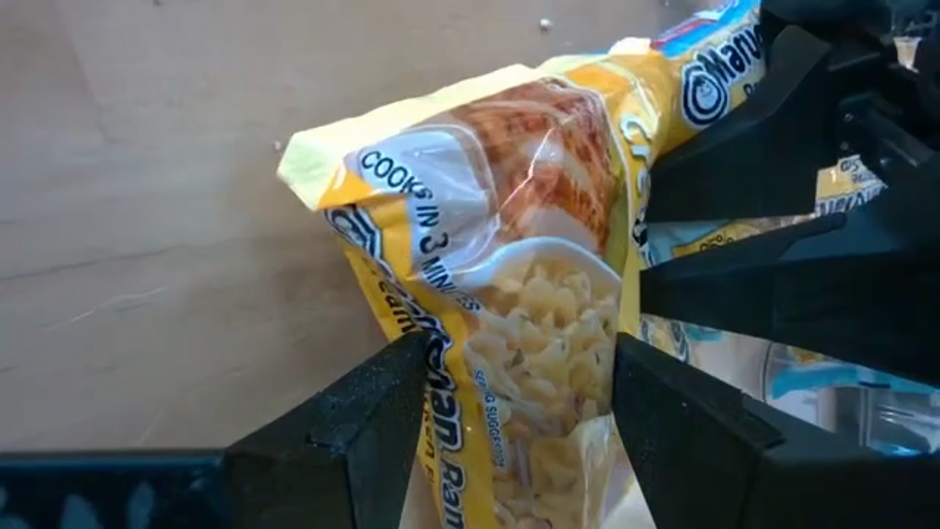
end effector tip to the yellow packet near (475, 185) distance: 45 millimeters
